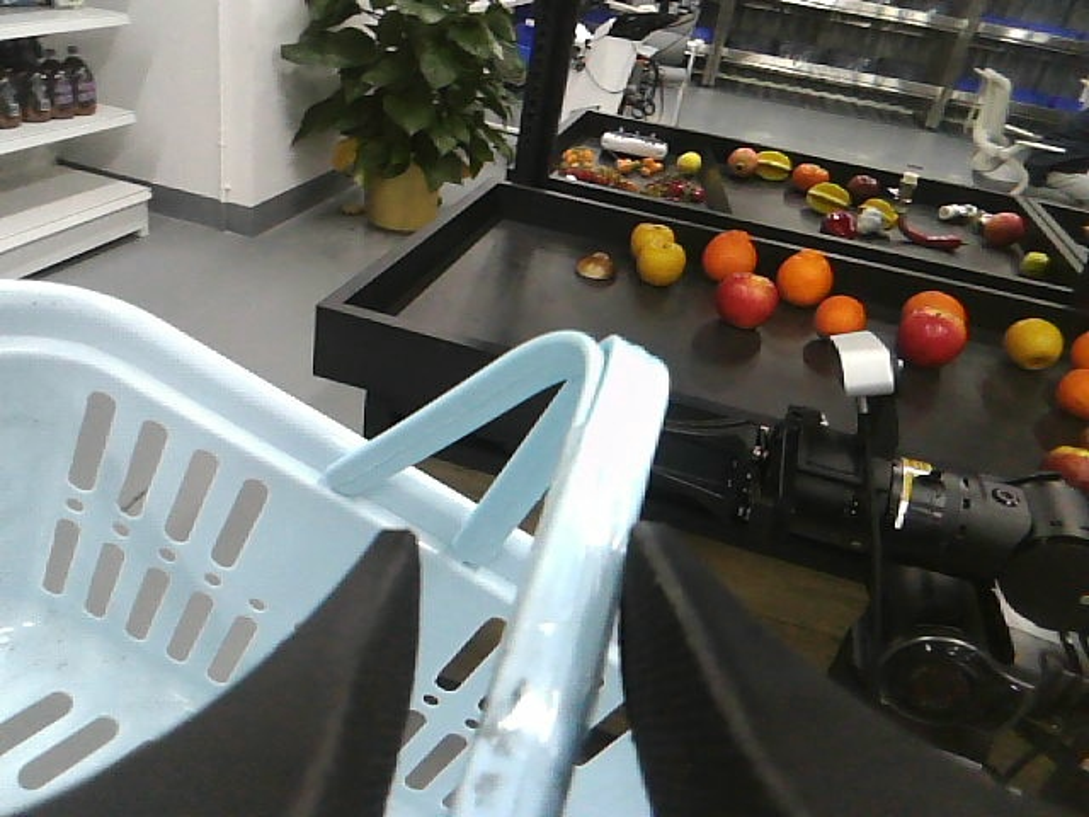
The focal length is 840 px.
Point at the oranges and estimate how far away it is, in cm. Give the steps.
Position in the image: (803, 278)
Edges: (804, 249), (804, 307)
Apparent span = 307 - 249 = 58 px
Actual span ≈ 9.9 cm
Distance = focal length · actual span / apparent span = 840 · 9.9 / 58 = 143.4 cm
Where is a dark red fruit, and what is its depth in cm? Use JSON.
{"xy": [863, 186], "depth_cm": 203.1}
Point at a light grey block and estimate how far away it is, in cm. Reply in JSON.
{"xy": [866, 361], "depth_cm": 43.5}
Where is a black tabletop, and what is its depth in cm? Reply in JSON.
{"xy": [513, 281], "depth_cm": 134.6}
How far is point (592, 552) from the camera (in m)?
0.107
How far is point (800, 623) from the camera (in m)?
1.092
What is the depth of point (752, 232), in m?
1.608
